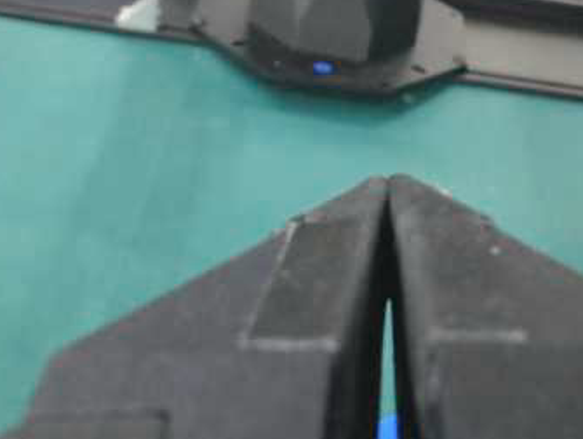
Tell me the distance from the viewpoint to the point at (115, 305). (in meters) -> It's 0.566 m away.
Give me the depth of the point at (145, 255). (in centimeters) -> About 60.5 cm from the camera.
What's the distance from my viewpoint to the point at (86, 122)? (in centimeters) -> Roughly 70.8 cm from the viewpoint.
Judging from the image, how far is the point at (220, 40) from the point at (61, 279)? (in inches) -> ~10.4 in
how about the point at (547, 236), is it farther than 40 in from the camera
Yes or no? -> No.
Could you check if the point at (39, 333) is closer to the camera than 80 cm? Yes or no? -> Yes.
